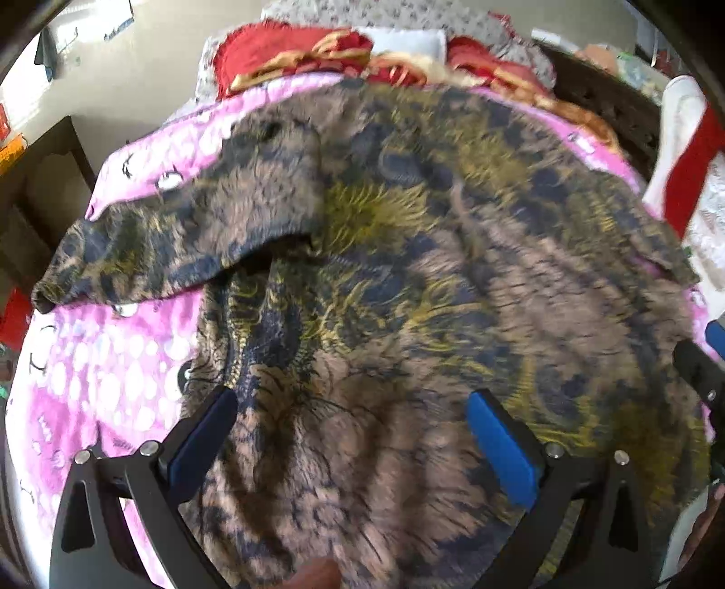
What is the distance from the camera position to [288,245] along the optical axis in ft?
0.525

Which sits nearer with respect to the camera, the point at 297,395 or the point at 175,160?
the point at 297,395

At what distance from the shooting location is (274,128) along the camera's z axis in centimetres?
23.4

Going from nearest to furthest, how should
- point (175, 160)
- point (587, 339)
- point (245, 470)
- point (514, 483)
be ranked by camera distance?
point (514, 483)
point (245, 470)
point (587, 339)
point (175, 160)

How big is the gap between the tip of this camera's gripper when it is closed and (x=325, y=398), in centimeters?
1.5

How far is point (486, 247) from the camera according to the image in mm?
181

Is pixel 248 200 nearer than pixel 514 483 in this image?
No

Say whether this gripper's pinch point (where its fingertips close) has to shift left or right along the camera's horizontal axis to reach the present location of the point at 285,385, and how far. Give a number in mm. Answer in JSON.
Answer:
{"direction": "left", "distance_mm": 33}

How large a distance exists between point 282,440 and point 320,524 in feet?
0.150

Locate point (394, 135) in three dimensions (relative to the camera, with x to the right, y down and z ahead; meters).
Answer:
(0.042, -0.165, 0.224)

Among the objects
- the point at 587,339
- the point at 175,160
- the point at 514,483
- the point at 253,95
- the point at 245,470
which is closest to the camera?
the point at 514,483

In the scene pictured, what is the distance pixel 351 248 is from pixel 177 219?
13.2 centimetres

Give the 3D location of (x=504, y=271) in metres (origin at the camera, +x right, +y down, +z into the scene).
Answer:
(0.105, -0.026, 0.167)

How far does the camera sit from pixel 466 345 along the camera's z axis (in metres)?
0.141

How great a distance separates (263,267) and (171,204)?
0.373 ft

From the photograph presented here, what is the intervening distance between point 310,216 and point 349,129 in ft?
0.476

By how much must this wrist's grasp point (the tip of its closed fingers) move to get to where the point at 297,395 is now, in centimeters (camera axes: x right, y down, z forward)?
(-2.6, 0.8, 0.3)

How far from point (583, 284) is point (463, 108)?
0.758ft

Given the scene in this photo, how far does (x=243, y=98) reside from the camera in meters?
0.284

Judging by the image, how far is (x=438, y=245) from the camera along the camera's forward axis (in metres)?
0.173

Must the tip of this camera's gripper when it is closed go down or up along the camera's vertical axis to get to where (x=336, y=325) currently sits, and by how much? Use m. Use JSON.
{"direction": "up", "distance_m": 0.026}

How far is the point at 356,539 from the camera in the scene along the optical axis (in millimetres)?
96

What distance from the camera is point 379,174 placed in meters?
0.209

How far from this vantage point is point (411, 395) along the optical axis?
0.431ft

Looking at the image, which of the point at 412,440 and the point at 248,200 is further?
the point at 248,200

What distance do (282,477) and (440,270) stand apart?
0.145 m

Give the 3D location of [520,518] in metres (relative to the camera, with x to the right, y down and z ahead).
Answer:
(0.085, 0.104, 0.089)
